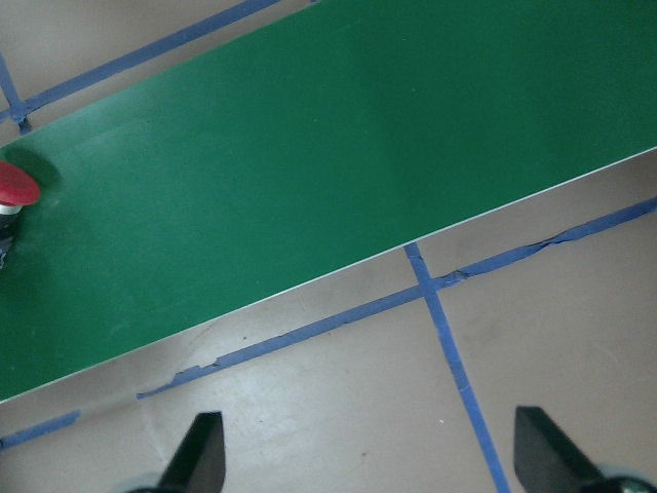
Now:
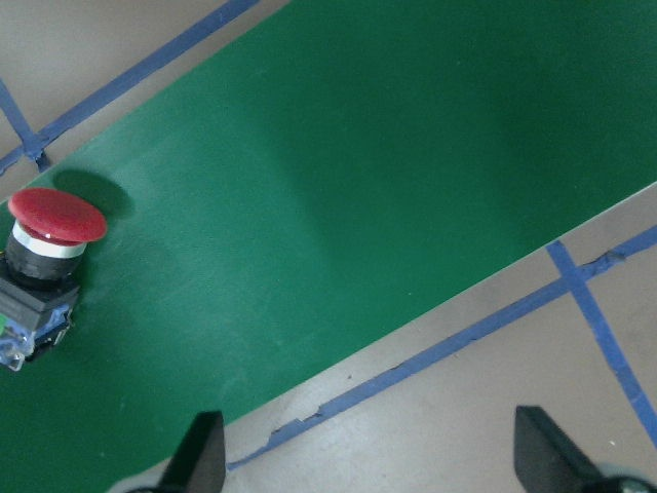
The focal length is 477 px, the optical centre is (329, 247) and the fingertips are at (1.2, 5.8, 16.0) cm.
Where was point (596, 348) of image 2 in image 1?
[438, 344]
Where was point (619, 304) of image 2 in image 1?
[459, 312]
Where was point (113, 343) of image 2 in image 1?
[33, 284]
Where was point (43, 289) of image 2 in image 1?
out of view
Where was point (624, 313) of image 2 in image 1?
[463, 320]
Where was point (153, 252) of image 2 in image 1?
[73, 220]
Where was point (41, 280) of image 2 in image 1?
out of view
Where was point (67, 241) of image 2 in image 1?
[6, 202]
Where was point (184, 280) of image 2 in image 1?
[93, 245]
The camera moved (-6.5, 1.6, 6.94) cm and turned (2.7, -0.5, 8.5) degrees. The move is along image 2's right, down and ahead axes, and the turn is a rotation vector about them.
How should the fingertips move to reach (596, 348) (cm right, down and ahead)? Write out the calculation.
In image 1: (438, 344)
Lens distortion: small
With the camera's turn undone = (438, 344) rotated by (-2.7, 0.5, -8.5) degrees = (458, 350)
Shift in x = 458 − 596 = -138 px
Pixels from centre = 458 − 329 = 129 px
Depth = (focal length × move right − pixels from centre × move ahead) ÷ shift = (477 × (-6.5) − 129 × 6.94) ÷ (-138) = (-3100.5 − 895.26) ÷ (-138) = -3995.76 ÷ (-138) = 29.0 cm
Right of the camera = (x − centre x) × depth ÷ focal length = (596 − 329) × 29.0 ÷ 477 = 16.2 cm
Down from the camera = (y − centre y) × depth ÷ focal length = (348 − 247) × 29.0 ÷ 477 = 6.1 cm
Offset = (right, down, depth) − fingertips = (16.2, 6.1, 29.0) − (1.2, 5.8, 16.0) = (15.0, 0.3, 13.0) cm
Between the fingers? no
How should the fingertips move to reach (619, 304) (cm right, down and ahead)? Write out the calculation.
In image 1: (459, 312)
Lens distortion: small
With the camera's turn undone = (459, 312) rotated by (-2.7, 0.5, -8.5) degrees = (474, 315)
Shift in x = 474 − 619 = -145 px
Pixels from centre = 474 − 329 = 145 px
Depth = (focal length × move right − pixels from centre × move ahead) ÷ shift = (477 × (-6.5) − 145 × 6.94) ÷ (-145) = (-3100.5 − 1006.3) ÷ (-145) = -4106.8 ÷ (-145) = 28.3 cm
Right of the camera = (x − centre x) × depth ÷ focal length = (619 − 329) × 28.3 ÷ 477 = 17.2 cm
Down from the camera = (y − centre y) × depth ÷ focal length = (304 − 247) × 28.3 ÷ 477 = 3.4 cm
Offset = (right, down, depth) − fingertips = (17.2, 3.4, 28.3) − (1.2, 5.8, 16.0) = (16.0, -2.4, 12.3) cm
Between the fingers? no
